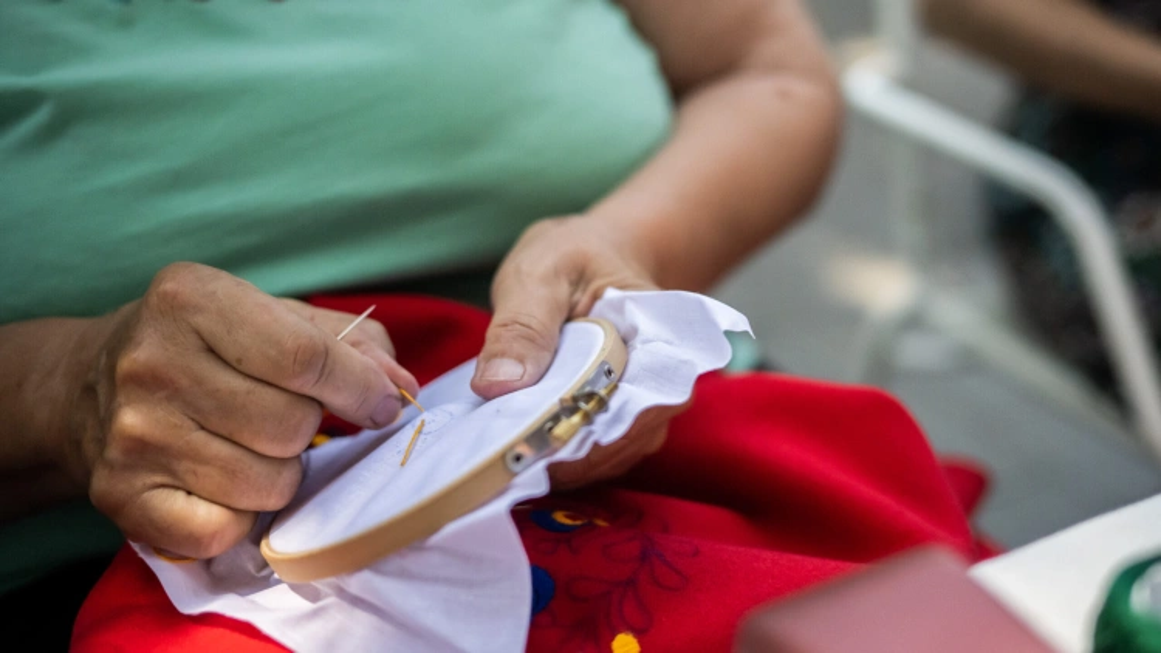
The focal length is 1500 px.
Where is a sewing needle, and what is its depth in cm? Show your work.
Position in the image: (356, 324)
Edges: (355, 319), (421, 412)
Span in the image = sqrt((421 - 355)^2 + (412 - 319)^2) = 114 px
Actual span: about 4.2 cm
Depth = focal length * actual span / span in the image = 1500 * 4.2 / 114 = 55.3 cm
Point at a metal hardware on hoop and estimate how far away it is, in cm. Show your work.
Position in the image: (565, 420)
Edges: (510, 471), (615, 373)
Span in the image = sqrt((615 - 510)^2 + (471 - 373)^2) = 144 px
Actual span: about 4.6 cm
Depth = focal length * actual span / span in the image = 1500 * 4.6 / 144 = 47.9 cm
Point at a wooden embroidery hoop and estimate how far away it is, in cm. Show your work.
Position in the image: (471, 482)
Edges: (288, 581), (626, 358)
Span in the image = sqrt((626 - 288)^2 + (581 - 358)^2) = 405 px
Actual span: about 12.8 cm
Depth = focal length * actual span / span in the image = 1500 * 12.8 / 405 = 47.4 cm
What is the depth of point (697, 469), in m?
0.603
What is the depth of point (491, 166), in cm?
66.9
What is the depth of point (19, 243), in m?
0.571
